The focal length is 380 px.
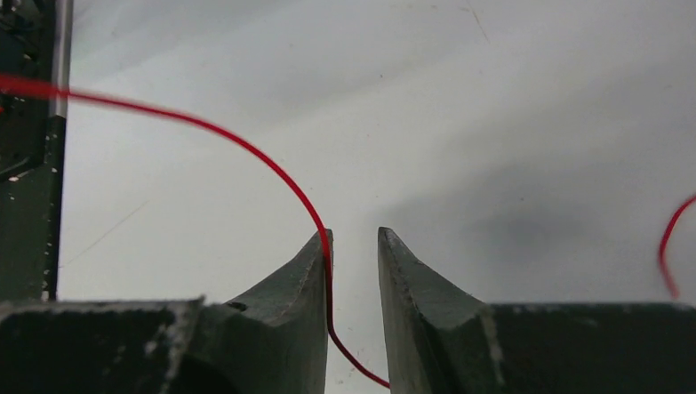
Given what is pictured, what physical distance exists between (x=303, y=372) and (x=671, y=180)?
0.624 ft

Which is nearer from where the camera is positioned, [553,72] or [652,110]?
[652,110]

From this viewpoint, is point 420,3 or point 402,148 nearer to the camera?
point 402,148

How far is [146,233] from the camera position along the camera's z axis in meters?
0.247

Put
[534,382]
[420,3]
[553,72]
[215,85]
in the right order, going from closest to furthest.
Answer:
[534,382] → [553,72] → [420,3] → [215,85]

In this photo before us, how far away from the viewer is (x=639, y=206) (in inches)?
6.70

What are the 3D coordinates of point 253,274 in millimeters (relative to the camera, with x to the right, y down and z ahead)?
(-53, 43, 216)

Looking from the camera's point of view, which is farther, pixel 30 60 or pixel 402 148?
pixel 30 60

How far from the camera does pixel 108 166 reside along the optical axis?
0.905ft

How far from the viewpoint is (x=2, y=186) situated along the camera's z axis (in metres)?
0.298

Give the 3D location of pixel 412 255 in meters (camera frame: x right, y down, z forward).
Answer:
(0.019, 0.017, 0.113)

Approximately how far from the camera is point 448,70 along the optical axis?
0.221 metres

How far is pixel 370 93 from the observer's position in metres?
0.231

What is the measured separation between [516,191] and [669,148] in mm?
72

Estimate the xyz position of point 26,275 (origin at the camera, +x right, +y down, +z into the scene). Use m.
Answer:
(-0.217, 0.053, 0.261)

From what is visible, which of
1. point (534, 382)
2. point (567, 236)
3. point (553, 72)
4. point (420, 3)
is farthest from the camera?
point (420, 3)

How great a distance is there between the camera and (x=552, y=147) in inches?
7.47

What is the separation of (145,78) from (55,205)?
0.372 feet

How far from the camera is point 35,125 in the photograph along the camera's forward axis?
0.301 metres

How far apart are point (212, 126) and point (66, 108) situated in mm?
151

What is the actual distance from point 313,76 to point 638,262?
20.2 cm

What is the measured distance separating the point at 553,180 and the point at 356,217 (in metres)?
0.101

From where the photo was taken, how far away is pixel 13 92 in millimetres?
313
